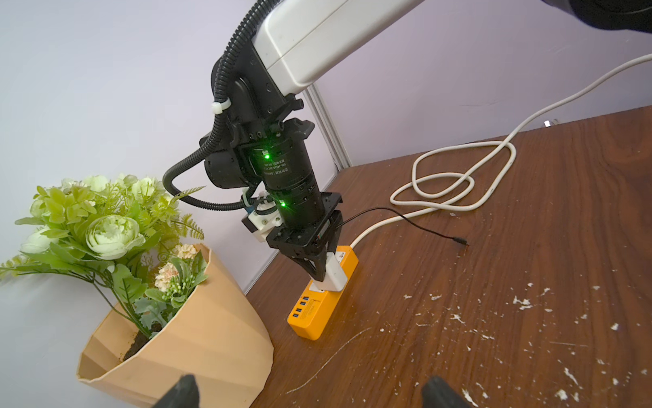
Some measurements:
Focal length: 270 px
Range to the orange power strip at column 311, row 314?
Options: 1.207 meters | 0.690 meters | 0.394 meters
0.394 meters

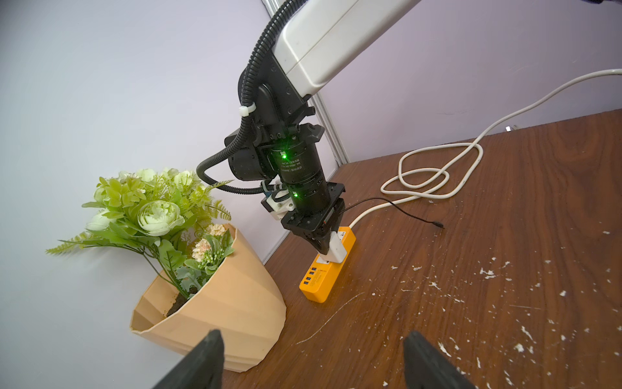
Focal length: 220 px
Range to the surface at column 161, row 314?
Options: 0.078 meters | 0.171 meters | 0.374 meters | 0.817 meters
0.374 meters

